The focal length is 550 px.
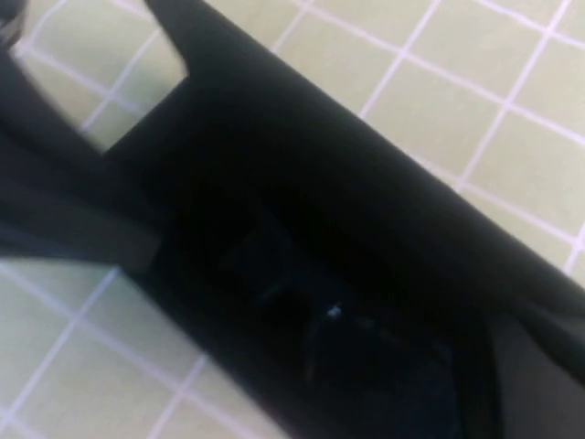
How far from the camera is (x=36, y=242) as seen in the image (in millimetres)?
143

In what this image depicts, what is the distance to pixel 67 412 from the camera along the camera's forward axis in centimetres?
19.8

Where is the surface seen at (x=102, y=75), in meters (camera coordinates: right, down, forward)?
(-0.085, -0.071, 0.254)

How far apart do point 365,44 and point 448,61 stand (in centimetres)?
3.5

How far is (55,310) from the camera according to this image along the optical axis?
210 mm

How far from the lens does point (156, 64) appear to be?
9.70 inches

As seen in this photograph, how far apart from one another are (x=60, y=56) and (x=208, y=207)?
10.6 cm

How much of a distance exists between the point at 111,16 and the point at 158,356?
16.2cm

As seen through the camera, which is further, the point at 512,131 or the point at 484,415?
the point at 512,131

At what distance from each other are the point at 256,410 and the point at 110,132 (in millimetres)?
129

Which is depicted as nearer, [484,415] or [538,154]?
[484,415]

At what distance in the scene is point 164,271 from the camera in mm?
211

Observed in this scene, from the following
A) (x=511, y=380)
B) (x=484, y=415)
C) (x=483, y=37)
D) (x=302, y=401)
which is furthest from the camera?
(x=483, y=37)

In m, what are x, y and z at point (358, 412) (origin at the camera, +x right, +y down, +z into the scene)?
(0.023, 0.062, 0.189)

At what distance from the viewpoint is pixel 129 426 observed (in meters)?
0.195

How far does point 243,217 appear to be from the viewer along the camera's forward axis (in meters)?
0.215

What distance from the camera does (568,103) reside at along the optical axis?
21.6cm

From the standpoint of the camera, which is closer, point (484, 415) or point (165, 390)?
point (484, 415)

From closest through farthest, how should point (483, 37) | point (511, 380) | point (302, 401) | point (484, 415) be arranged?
point (511, 380), point (484, 415), point (302, 401), point (483, 37)

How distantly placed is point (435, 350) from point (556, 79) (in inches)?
4.64

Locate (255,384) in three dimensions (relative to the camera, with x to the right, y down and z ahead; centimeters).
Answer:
(-1.2, 5.4, 19.5)

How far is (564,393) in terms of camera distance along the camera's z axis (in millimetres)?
76

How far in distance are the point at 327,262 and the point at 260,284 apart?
0.088 ft
